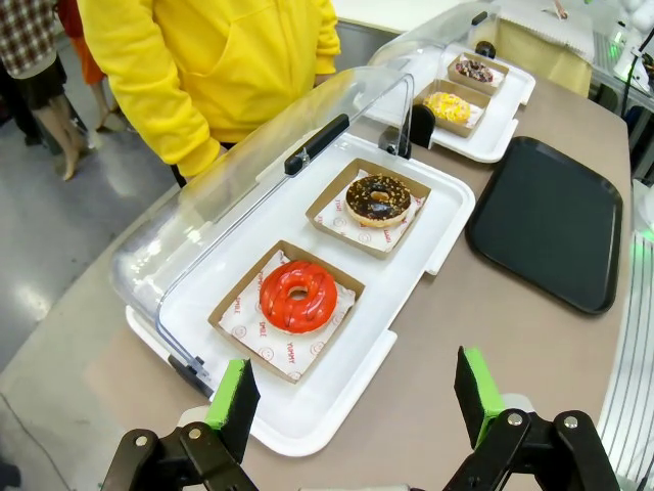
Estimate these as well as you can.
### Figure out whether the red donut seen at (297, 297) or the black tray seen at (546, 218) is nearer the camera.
It looks like the red donut is nearer.

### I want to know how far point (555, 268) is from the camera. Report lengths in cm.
Its depth is about 48.1 centimetres.

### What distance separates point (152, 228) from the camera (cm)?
It's roughly 29.8 centimetres from the lens.

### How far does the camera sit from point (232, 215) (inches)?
The depth is 11.4 inches.

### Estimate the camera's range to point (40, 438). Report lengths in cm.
That's 110.7 centimetres.

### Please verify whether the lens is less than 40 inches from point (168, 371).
Yes.

